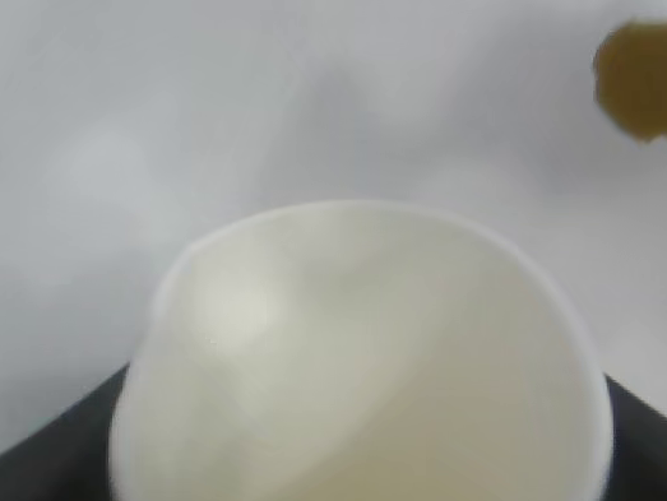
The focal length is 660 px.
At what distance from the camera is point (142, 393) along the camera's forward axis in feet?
0.33

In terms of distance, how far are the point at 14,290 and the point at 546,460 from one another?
234 mm

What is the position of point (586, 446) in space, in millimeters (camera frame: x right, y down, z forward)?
(36, 28, 93)

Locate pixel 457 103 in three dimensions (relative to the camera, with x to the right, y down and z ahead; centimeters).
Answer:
(4.2, -5.0, 22.1)

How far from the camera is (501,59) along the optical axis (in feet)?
0.70

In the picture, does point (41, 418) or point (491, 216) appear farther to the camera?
point (41, 418)

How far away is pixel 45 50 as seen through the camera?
9.10 inches

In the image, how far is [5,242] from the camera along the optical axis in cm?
26.6

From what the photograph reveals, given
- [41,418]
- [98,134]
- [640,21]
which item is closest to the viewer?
[640,21]

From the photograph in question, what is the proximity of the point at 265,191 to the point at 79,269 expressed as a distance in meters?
0.08

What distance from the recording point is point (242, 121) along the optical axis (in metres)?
0.23

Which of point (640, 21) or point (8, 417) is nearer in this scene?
point (640, 21)

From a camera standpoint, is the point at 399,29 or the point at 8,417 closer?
the point at 399,29

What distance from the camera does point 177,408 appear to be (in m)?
0.11

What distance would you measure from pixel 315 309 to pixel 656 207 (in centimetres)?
14.7

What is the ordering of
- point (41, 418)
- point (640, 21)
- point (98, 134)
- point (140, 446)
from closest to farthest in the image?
point (140, 446) → point (640, 21) → point (98, 134) → point (41, 418)

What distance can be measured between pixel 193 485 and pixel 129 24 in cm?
16.4

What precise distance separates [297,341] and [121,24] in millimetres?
143

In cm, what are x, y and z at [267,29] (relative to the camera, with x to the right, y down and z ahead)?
(-2.2, -7.3, 21.9)

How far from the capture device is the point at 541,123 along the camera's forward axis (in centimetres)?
22.0

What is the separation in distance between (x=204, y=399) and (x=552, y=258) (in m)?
0.15

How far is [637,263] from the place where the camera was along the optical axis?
0.763 ft

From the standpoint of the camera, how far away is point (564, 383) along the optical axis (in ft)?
0.33
